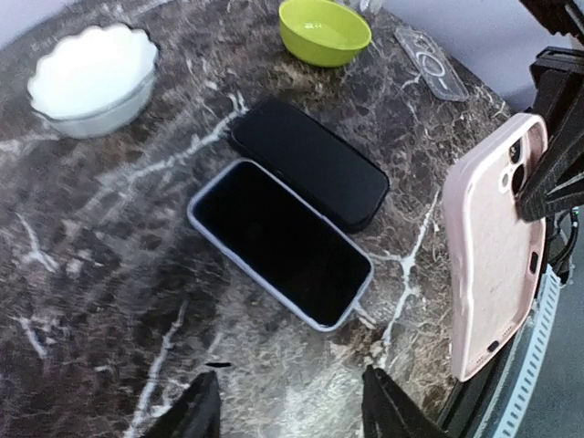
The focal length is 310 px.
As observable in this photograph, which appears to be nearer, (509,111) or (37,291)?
(37,291)

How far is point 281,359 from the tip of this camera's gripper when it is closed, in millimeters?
139

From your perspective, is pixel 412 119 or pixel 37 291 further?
pixel 412 119

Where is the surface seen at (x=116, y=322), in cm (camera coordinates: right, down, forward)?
(-12.6, 7.7, 20.4)

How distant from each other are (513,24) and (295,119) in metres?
0.480

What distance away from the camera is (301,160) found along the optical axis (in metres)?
0.276

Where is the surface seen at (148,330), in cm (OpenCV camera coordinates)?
(-10.1, 8.2, 20.8)

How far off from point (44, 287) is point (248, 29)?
1.202 ft

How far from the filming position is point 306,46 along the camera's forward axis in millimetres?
305

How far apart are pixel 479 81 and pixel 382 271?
422 millimetres

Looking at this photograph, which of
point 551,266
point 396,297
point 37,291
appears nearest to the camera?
point 37,291

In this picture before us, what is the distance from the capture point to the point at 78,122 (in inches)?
8.53

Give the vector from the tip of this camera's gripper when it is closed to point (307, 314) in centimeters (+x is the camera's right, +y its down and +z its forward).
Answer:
(1.5, 1.7, 13.7)

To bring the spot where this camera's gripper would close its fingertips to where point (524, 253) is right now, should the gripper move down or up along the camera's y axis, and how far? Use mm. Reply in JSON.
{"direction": "up", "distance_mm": 37}

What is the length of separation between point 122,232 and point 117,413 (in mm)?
143

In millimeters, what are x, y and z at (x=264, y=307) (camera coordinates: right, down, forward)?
(-16, 67, 234)

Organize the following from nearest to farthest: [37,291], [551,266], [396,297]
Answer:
[37,291], [396,297], [551,266]

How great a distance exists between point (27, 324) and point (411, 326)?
0.327 metres

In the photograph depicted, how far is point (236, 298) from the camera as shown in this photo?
232mm

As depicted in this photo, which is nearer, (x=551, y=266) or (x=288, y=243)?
(x=288, y=243)

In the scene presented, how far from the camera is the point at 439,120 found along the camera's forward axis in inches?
14.26

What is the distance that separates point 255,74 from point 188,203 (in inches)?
6.64

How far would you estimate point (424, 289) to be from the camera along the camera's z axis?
26.8 cm

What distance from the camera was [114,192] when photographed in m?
0.239

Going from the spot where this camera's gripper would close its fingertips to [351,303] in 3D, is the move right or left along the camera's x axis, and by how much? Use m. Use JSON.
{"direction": "right", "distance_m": 0.050}

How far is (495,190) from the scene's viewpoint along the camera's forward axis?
9.8 cm

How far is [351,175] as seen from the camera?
283 mm
